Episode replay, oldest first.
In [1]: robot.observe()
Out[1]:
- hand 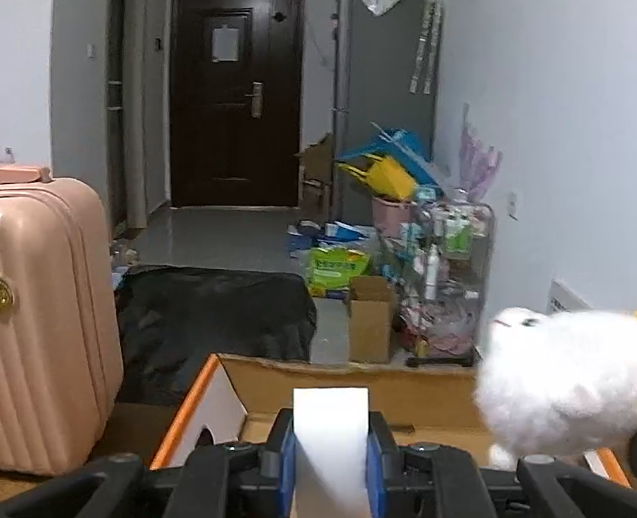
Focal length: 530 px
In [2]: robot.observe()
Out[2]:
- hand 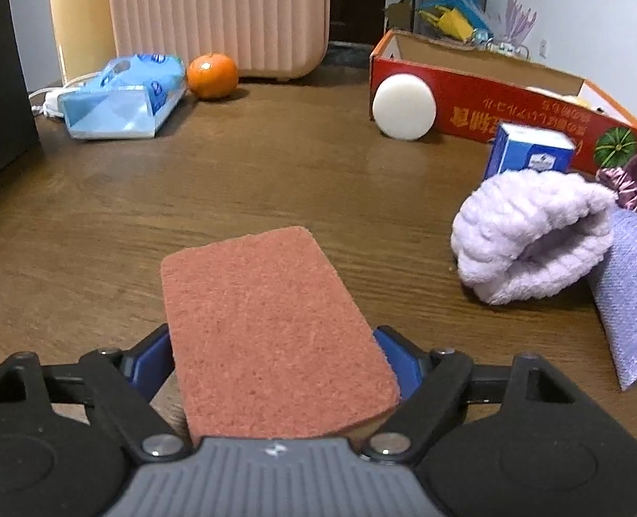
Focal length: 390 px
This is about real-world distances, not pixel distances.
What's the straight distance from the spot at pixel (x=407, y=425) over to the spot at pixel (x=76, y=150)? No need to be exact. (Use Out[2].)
16 inches

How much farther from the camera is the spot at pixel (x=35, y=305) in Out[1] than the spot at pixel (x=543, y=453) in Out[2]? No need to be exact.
11 inches

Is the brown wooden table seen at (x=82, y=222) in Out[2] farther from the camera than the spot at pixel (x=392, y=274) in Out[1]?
nope

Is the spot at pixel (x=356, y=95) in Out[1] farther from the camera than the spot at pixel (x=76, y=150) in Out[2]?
yep

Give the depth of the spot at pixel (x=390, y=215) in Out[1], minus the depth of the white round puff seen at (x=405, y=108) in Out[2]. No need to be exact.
87 inches

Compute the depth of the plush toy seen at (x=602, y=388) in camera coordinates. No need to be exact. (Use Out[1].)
6 inches

